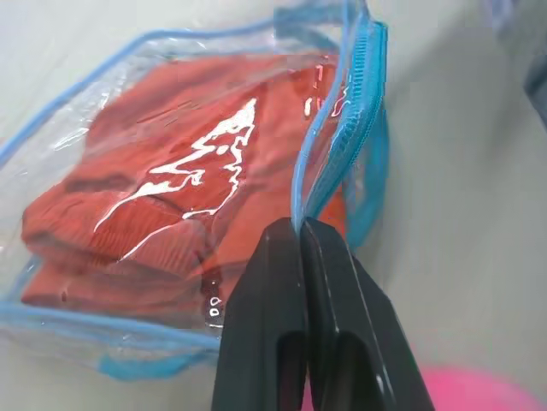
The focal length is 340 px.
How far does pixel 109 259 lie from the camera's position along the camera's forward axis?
14.2 centimetres

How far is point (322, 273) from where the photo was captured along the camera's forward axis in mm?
66

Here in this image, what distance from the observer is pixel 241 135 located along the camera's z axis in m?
0.155

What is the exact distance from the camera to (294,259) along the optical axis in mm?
70

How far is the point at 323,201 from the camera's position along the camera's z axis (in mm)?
96

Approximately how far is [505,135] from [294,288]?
219mm

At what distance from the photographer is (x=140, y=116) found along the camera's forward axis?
0.644 ft

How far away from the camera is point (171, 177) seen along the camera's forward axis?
150 millimetres

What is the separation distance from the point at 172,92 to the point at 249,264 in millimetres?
164

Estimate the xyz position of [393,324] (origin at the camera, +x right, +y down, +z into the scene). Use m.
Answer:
(0.022, 0.021, 0.060)

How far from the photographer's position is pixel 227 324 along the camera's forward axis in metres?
0.060

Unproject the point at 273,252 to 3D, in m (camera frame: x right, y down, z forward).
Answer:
(0.000, 0.010, 0.072)

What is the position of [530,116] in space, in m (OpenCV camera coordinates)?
(0.173, -0.060, 0.223)

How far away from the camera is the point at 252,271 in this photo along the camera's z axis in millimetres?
69
